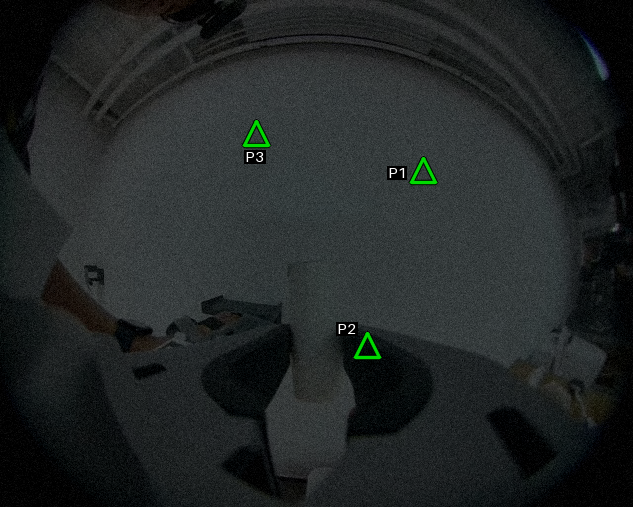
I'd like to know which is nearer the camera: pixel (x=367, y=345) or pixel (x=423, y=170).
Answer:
Pixel (x=367, y=345).
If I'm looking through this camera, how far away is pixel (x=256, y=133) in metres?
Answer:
Around 0.395m.
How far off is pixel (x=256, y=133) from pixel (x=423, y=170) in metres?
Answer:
Around 0.550m.
